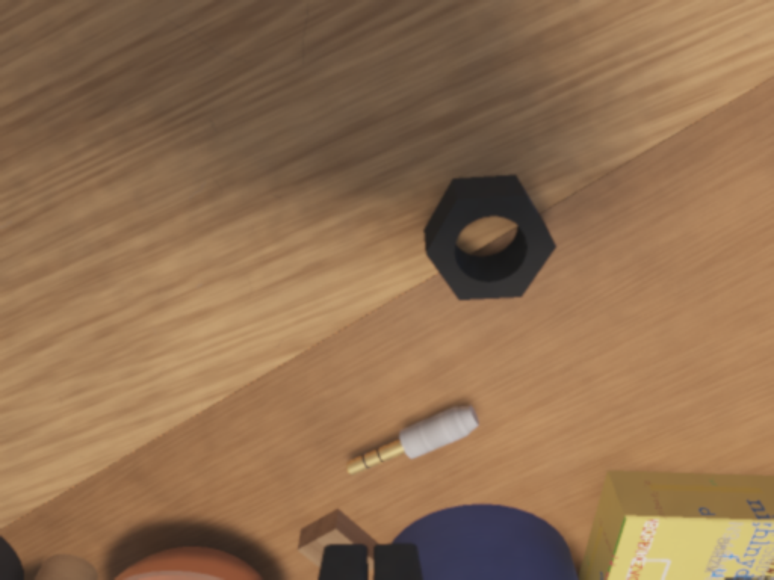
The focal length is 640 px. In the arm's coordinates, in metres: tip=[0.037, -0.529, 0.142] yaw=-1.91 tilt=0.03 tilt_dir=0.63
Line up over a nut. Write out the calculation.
Nut: at (501, 265)
Where the gripper would land: (383, 257)
Offset right in the picture: about 0.043 m
Offset up in the picture: about 0.002 m
Picture right, in the arm's axes = (cos(yaw), sin(yaw)) = (cos(-1.91), sin(-1.91)) = (-0.333, -0.943)
Picture up, in the arm's axes = (-sin(yaw), cos(yaw)) = (0.943, -0.333)
Move = offset right * picture right + offset up * picture up = 0.043 * (-0.333, -0.943) + 0.002 * (0.943, -0.333) = (-0.012, -0.041) m
Goal = tip + move = (0.037, -0.529) + (-0.012, -0.041) = (0.025, -0.570) m
Length of the move = sqrt((-0.012)^2 + (-0.041)^2) = 0.043 m
Lined up before the move (within 0.02 m)? 0.043 >= 0.02, so no
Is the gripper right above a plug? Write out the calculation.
Plug: at (421, 438)
Where the gripper would land: (383, 257)
Offset right in the picture: about 0.015 m
Offset up in the picture: about -0.079 m
Picture right, in the arm's axes = (cos(yaw), sin(yaw)) = (cos(-1.91), sin(-1.91)) = (-0.333, -0.943)
Picture up, in the arm's axes = (-sin(yaw), cos(yaw)) = (0.943, -0.333)
Move = offset right * picture right + offset up * picture up = 0.015 * (-0.333, -0.943) + (-0.079) * (0.943, -0.333) = (-0.079, 0.012) m
Goal = tip + move = (0.037, -0.529) + (-0.079, 0.012) = (-0.042, -0.517) m
Length of the move = sqrt((-0.079)^2 + 0.012^2) = 0.080 m
Lined up (within 0.02 m)? 0.080 >= 0.02, so no
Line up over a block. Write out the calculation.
Block: at (333, 532)
Where the gripper would land: (383, 257)
Offset right in the picture: about -0.025 m
Offset up in the picture: about -0.137 m
Picture right, in the arm's axes = (cos(yaw), sin(yaw)) = (cos(-1.91), sin(-1.91)) = (-0.333, -0.943)
Picture up, in the arm's axes = (-sin(yaw), cos(yaw)) = (0.943, -0.333)
Move = offset right * picture right + offset up * picture up = -0.025 * (-0.333, -0.943) + (-0.137) * (0.943, -0.333) = (-0.121, 0.069) m
Goal = tip + move = (0.037, -0.529) + (-0.121, 0.069) = (-0.084, -0.460) m
Length of the move = sqrt((-0.121)^2 + 0.069^2) = 0.139 m
Lined up before the move (within 0.02 m)? 0.139 >= 0.02, so no
